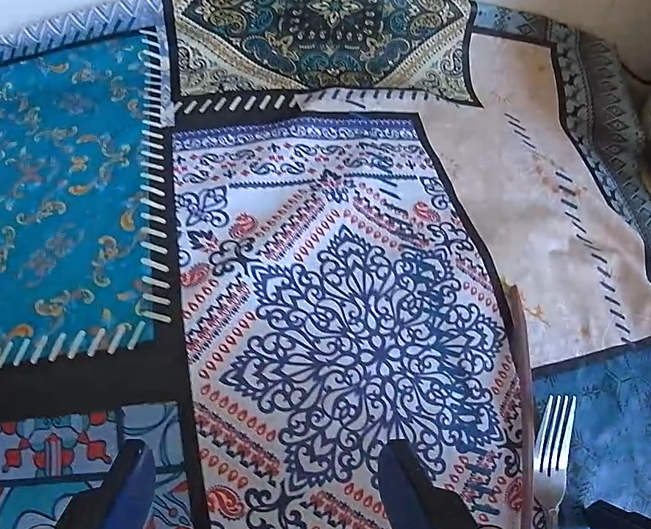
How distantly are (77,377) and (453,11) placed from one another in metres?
0.371

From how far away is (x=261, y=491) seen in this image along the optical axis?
0.551 ft

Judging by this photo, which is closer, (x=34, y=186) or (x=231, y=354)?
(x=231, y=354)

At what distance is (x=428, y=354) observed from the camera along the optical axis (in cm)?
21.7

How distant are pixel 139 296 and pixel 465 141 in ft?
0.796

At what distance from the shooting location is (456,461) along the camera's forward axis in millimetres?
190

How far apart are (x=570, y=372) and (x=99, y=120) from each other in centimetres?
33.2

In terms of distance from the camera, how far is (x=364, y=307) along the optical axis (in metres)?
0.223

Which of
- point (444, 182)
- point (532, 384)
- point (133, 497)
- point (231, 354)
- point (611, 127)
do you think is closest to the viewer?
point (133, 497)

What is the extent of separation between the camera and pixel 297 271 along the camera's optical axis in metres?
0.228

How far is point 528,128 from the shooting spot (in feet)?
1.141

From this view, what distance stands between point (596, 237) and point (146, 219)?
0.996 ft

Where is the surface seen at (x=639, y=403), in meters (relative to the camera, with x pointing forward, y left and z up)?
(0.228, -0.205, -0.077)

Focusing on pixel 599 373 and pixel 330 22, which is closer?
pixel 599 373

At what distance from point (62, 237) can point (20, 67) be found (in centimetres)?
17.0

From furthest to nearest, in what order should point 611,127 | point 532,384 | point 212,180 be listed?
1. point 611,127
2. point 212,180
3. point 532,384

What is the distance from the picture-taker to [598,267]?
273 millimetres

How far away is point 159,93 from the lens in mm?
288

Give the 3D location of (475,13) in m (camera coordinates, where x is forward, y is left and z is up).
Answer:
(0.327, -0.131, 0.216)

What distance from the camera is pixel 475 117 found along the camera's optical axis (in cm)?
33.1

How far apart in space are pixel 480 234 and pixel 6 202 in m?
0.286

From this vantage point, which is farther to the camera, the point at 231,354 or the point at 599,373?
the point at 599,373

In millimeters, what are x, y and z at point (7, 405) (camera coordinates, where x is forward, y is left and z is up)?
(163, 146, -61)
